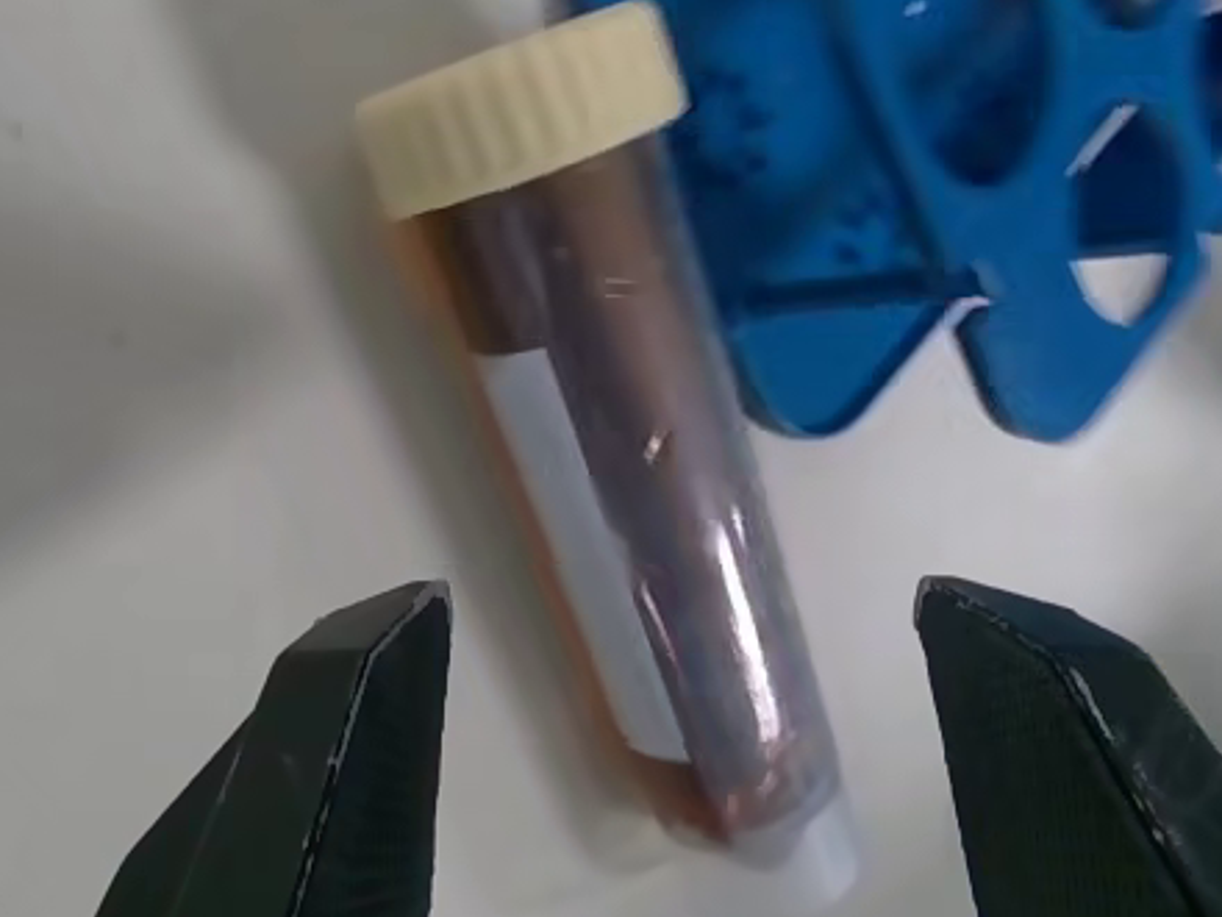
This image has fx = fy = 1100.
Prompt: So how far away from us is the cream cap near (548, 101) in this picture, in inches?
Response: About 4.3 in.

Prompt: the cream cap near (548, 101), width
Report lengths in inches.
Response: 0.5 in wide.

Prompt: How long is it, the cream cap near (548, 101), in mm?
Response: Looks like 34 mm.

